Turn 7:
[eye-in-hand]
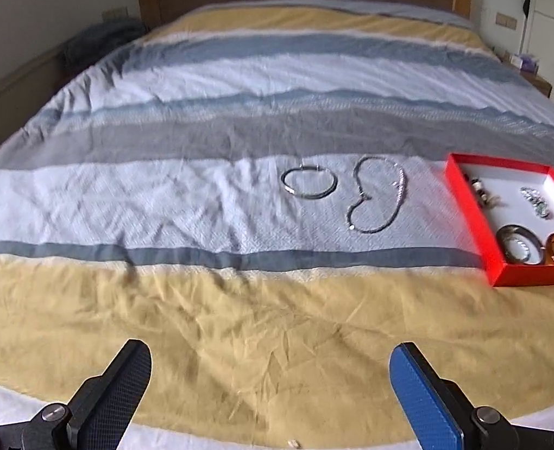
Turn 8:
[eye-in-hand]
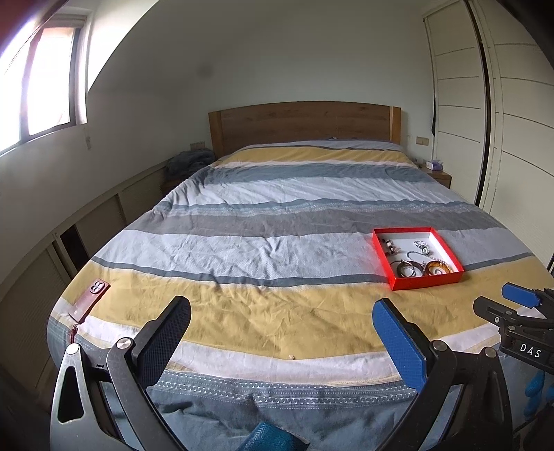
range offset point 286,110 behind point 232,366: 56.4 inches
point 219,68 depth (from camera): 61.1 inches
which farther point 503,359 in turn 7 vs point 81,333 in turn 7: point 81,333 in turn 7
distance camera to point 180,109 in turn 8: 69.0 inches
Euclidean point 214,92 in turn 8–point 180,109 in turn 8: 16.1 inches
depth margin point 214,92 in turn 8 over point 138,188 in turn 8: 8.6 inches
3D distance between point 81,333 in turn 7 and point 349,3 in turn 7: 65.2 inches
